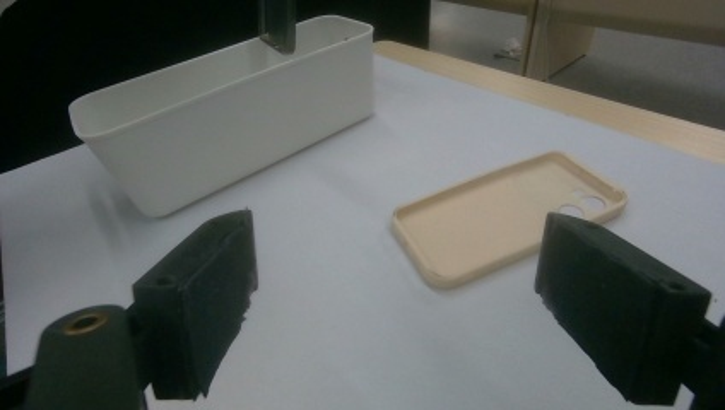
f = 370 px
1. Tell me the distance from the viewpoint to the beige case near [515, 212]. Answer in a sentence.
The beige case near [515, 212] sits 11.5 inches from the camera.
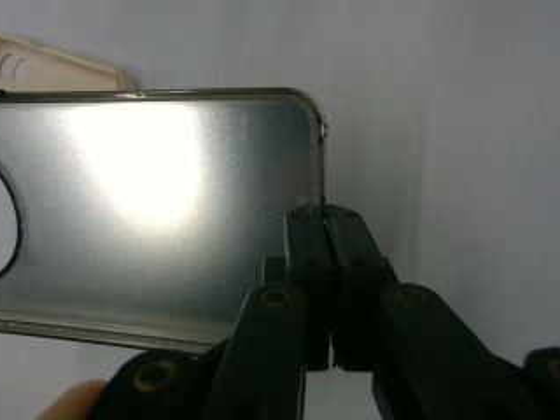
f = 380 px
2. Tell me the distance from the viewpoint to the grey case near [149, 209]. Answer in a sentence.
The grey case near [149, 209] sits 4.1 inches from the camera.
